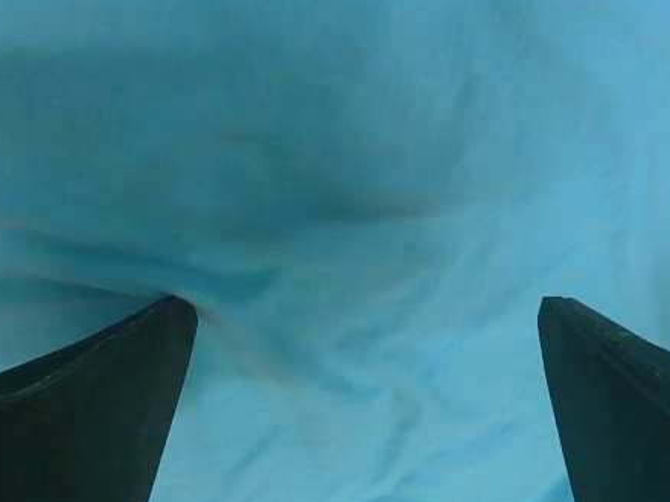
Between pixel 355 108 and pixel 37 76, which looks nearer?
pixel 37 76

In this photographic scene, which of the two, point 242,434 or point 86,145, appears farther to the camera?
point 242,434

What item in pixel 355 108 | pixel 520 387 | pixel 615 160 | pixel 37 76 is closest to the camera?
pixel 37 76

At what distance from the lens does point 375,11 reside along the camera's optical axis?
130mm

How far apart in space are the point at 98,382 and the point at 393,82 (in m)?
0.090

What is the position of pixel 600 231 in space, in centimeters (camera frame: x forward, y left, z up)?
(19.1, -8.9, 0.6)

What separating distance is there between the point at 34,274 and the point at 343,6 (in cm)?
9.0

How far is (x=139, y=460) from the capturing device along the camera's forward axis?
0.121 m

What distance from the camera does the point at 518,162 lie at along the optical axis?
6.45 inches

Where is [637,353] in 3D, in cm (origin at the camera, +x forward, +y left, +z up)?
(9.7, -5.2, -1.8)

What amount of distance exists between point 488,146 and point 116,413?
110 mm

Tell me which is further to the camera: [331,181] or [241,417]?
[241,417]

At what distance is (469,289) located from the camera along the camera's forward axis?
0.184 m

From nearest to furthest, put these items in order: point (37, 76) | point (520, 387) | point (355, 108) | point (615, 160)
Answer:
point (37, 76) → point (355, 108) → point (615, 160) → point (520, 387)

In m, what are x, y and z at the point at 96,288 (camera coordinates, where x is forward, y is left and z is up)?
(0.145, 0.055, -0.009)

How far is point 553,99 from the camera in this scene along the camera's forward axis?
0.516 feet

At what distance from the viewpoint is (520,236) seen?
17.9cm

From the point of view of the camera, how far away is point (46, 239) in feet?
0.441

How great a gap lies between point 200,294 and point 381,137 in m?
0.060

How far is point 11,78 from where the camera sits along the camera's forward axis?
116 millimetres

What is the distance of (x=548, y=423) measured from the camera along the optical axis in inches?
9.70

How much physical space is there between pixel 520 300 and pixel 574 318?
0.251ft

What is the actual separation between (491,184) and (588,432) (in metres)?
0.076
